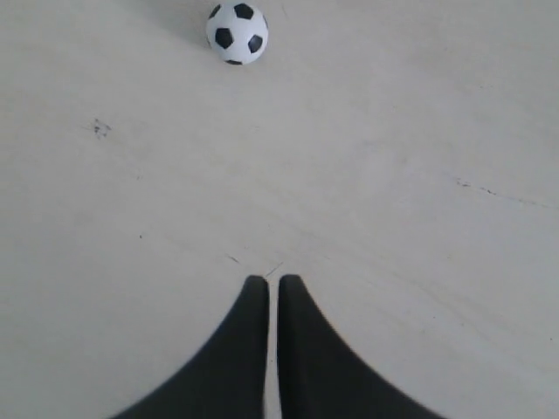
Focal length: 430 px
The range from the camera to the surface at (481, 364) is 26.6 centimetres.
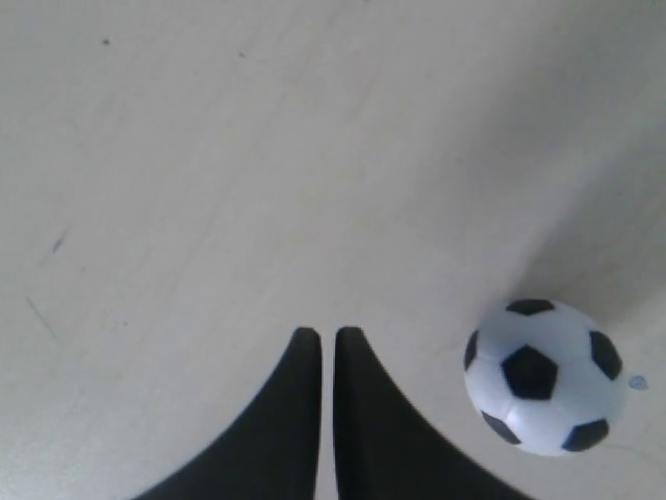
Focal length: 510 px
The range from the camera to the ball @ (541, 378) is 11.0 centimetres.
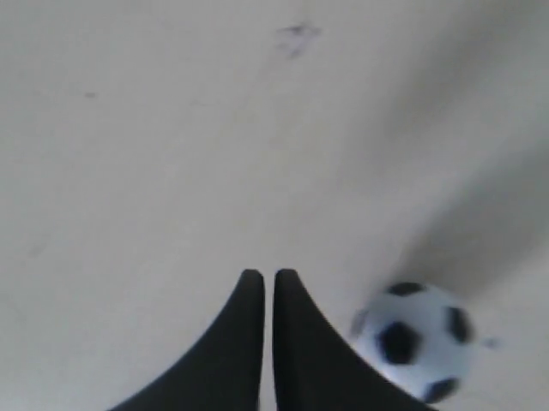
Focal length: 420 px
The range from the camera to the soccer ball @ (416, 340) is 11.4 centimetres.
